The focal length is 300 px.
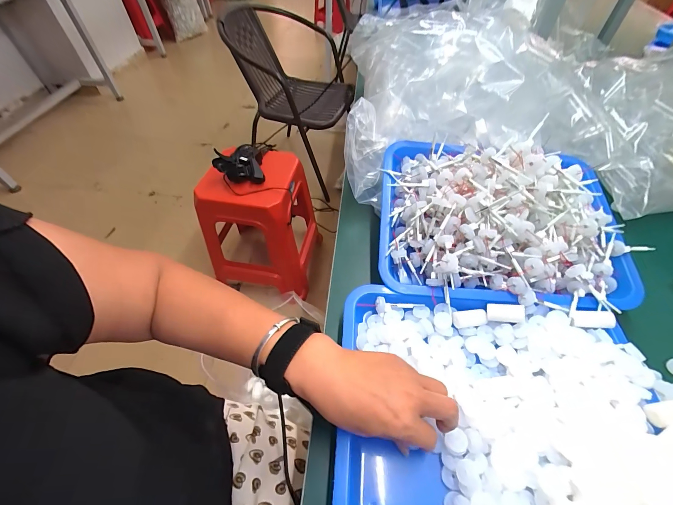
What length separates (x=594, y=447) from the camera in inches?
11.02

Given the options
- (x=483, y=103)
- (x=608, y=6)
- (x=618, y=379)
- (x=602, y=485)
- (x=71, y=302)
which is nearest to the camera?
(x=71, y=302)

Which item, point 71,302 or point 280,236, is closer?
point 71,302

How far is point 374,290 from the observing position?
39.0 centimetres

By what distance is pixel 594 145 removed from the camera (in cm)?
50.9

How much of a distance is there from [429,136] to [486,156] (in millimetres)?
150

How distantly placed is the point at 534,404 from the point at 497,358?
0.177 feet

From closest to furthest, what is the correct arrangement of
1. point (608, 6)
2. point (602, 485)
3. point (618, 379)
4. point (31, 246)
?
1. point (31, 246)
2. point (602, 485)
3. point (618, 379)
4. point (608, 6)

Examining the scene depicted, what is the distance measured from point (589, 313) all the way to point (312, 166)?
1333 millimetres

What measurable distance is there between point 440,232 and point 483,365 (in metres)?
0.164

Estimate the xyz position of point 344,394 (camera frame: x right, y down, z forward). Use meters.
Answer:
(0.007, 0.119, 0.255)

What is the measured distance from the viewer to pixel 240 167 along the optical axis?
36.82 inches

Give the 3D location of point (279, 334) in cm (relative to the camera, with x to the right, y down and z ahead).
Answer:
(-5.3, 7.6, 28.3)

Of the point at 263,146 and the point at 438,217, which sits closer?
the point at 438,217

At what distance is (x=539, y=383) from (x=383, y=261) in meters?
0.216

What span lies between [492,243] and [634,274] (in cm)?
20.1

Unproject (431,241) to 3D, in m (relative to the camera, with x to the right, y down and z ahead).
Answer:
(0.124, -0.014, 0.397)

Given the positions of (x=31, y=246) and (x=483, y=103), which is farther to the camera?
(x=483, y=103)

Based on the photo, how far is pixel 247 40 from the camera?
4.561 ft

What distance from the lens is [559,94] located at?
18.92 inches

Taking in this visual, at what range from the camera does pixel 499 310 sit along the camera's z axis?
37.2cm

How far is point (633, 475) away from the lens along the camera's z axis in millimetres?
260

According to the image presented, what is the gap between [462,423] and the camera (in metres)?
0.298
